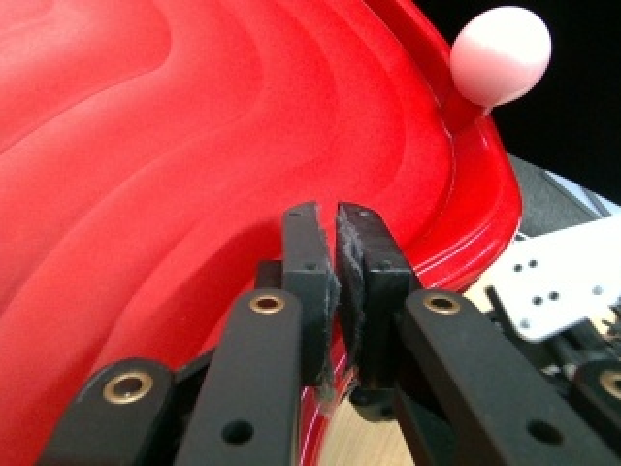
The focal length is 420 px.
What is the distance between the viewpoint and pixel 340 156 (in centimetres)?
14.8

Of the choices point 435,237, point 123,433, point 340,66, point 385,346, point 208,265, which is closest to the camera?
point 123,433

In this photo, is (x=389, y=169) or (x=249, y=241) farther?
(x=389, y=169)

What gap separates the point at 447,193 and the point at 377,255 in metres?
0.090

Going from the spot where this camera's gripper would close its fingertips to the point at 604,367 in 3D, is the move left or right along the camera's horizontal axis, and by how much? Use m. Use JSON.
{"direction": "right", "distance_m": 0.037}

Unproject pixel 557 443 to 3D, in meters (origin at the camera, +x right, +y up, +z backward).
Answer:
(0.027, -0.023, -0.047)

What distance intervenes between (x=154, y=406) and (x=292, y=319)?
0.024 m

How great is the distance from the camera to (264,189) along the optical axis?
0.130 m

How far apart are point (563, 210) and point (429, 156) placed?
1421 mm

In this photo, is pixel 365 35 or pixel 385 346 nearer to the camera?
pixel 385 346

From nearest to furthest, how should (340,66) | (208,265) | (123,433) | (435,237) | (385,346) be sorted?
1. (123,433)
2. (385,346)
3. (208,265)
4. (435,237)
5. (340,66)

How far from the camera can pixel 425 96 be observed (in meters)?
0.176

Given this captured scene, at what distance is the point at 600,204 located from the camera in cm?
131.5

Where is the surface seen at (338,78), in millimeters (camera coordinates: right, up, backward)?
(10, 58, -160)

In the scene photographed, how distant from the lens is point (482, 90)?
15.6 cm

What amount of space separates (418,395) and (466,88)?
0.408 feet

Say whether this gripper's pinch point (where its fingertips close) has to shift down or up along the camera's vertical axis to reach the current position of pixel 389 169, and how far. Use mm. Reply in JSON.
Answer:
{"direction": "up", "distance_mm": 29}

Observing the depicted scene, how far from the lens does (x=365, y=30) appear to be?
17.2cm

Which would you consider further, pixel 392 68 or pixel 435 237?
pixel 392 68

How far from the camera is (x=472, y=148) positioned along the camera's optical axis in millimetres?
166

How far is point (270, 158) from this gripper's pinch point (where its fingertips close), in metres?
0.041

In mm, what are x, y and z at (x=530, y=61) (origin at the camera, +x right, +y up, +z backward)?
(73, 57, -144)

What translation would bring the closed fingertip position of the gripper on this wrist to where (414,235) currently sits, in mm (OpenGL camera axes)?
(32, 5, -34)

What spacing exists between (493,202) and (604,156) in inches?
37.33

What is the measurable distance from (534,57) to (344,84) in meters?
0.064

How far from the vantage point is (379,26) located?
0.176 metres

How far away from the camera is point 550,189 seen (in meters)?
1.421
